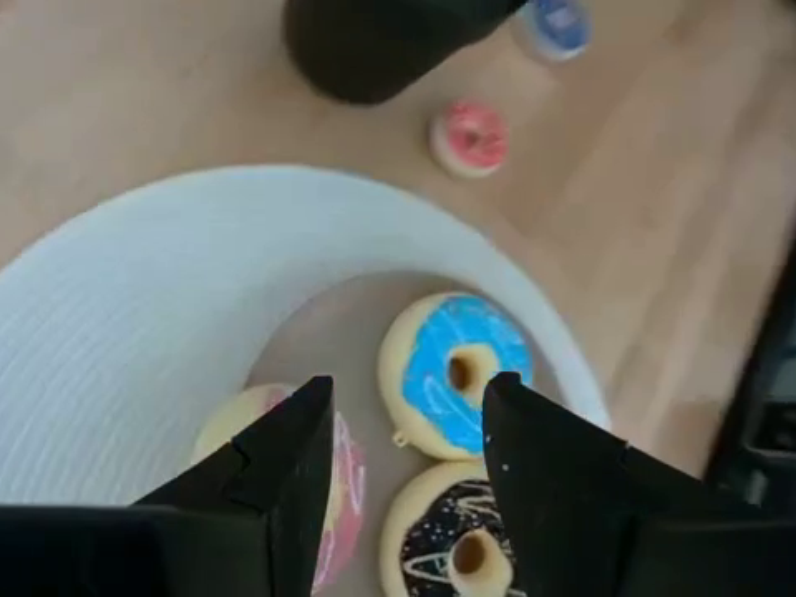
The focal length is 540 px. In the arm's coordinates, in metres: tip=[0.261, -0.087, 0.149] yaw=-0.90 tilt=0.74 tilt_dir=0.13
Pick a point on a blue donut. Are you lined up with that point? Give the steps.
Blue donut: at (463, 322)
Spot straight below the gripper: (218, 428)
Offset right in the picture: about 0.107 m
Offset up in the picture: about 0.051 m
Picture right, in the arm's axes = (cos(yaw), sin(yaw)) = (cos(-0.90), sin(-0.90)) = (0.622, -0.783)
Picture up, in the arm's axes = (-sin(yaw), cos(yaw)) = (0.783, 0.622)
Move = offset right * picture right + offset up * picture up = 0.107 * (0.622, -0.783) + 0.051 * (0.783, 0.622) = (0.106, -0.052) m
New position = tip + move = (0.261, -0.087) + (0.106, -0.052) = (0.367, -0.139) m
Distance to move = sqrt(0.106^2 + (-0.052)^2) = 0.118 m
Lined up (within 0.02 m)? 0.118 >= 0.02, so no
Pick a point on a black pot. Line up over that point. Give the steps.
Black pot: at (367, 43)
Spot straight below the gripper: (218, 428)
Offset right in the picture: about 0.045 m
Offset up in the picture: about 0.177 m
Picture right, in the arm's axes = (cos(yaw), sin(yaw)) = (cos(-0.90), sin(-0.90)) = (0.622, -0.783)
Picture up, in the arm's axes = (-sin(yaw), cos(yaw)) = (0.783, 0.622)
Move = offset right * picture right + offset up * picture up = 0.045 * (0.622, -0.783) + 0.177 * (0.783, 0.622) = (0.167, 0.075) m
New position = tip + move = (0.261, -0.087) + (0.167, 0.075) = (0.428, -0.012) m
Distance to move = sqrt(0.167^2 + 0.075^2) = 0.183 m
Lined up before moving (within 0.02 m)? 0.183 >= 0.02, so no
